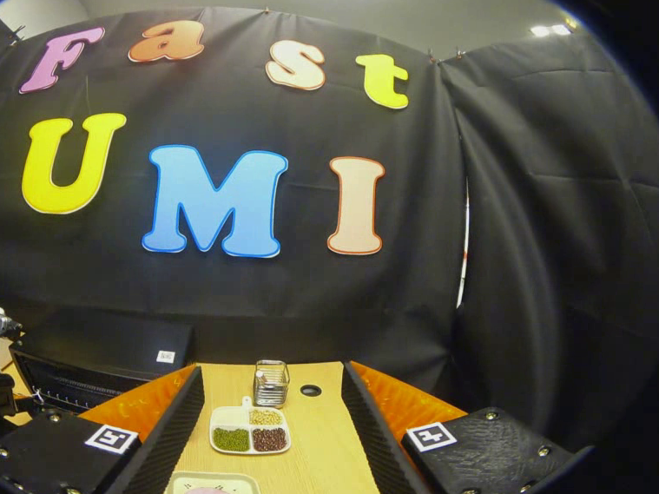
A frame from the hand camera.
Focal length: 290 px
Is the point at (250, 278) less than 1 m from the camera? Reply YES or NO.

YES

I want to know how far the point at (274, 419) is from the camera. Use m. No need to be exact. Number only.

0.49

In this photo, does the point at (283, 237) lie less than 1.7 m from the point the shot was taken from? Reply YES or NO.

YES

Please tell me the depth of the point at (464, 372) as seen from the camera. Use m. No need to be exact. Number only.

0.79

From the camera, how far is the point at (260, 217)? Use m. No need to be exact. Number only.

0.71

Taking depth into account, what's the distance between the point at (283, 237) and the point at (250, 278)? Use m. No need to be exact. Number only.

0.15

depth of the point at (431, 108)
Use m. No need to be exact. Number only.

0.97

